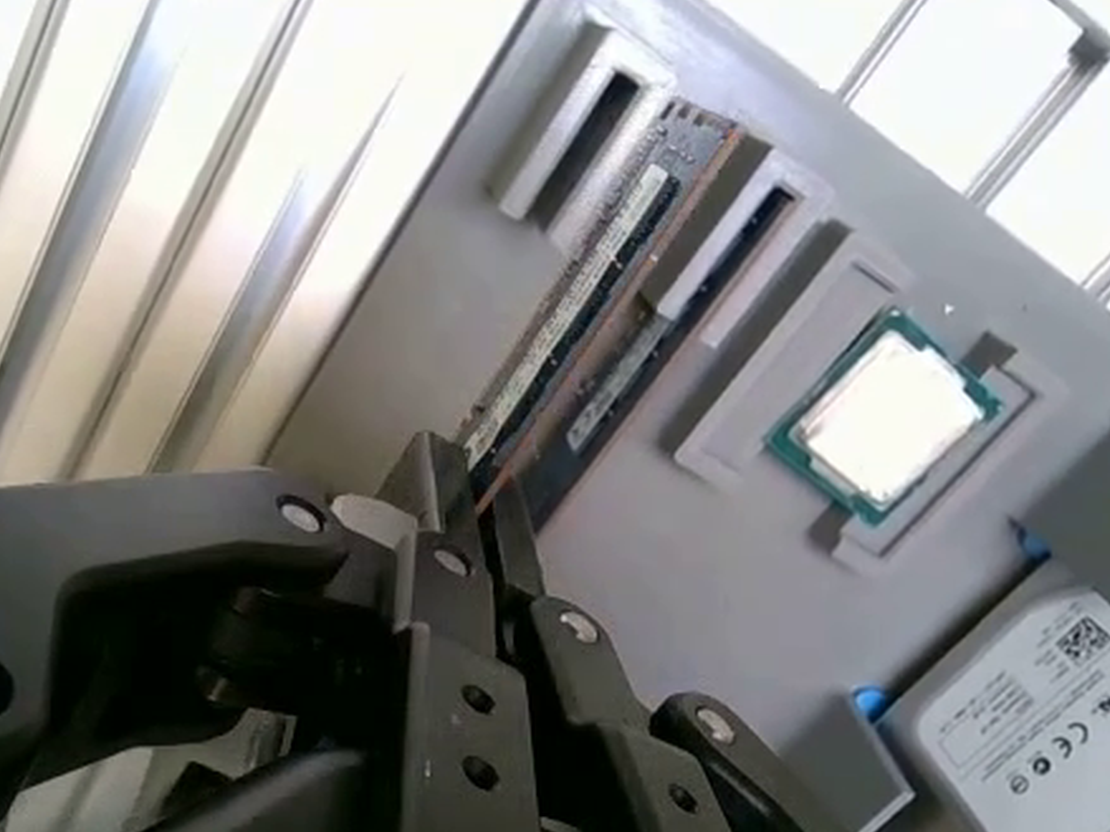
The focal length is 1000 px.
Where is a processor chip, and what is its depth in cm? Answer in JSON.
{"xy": [896, 405], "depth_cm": 21.0}
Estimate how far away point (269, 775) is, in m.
0.08
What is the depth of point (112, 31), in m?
0.19
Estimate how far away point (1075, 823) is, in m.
0.20
